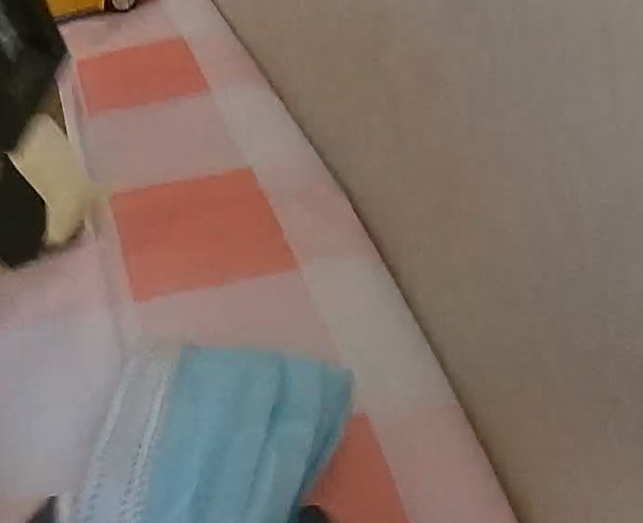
With the blue masks seen at column 209, row 481 as zero, what's the depth of the surface at column 553, row 514 in mm? Reply in plain English.
The surface at column 553, row 514 sits 37 mm further back.
Where along the depth axis is the surface at column 109, row 255, counting from the camera in mm? Reply in plain English.
Looks like 231 mm.
From the camera, how far is the surface at column 484, row 112 in mm? Reply in plain English.
It's roughly 171 mm from the lens.
Kindly provide the distance between the surface at column 424, row 199 and the blue masks seen at column 209, row 481. I need it in mm. Reply in plain English.
approx 115 mm
In this photo, does the surface at column 405, row 81 lie less than 100 mm from the point the shot was taken from?
No
Which one is more distant from the lens: the surface at column 147, row 157 or the surface at column 582, row 124? Reply in plain English.
The farther one is the surface at column 147, row 157.
Let me know the depth of the surface at column 424, row 199. I need it in mm. Reply in plain English.
It's about 211 mm away.
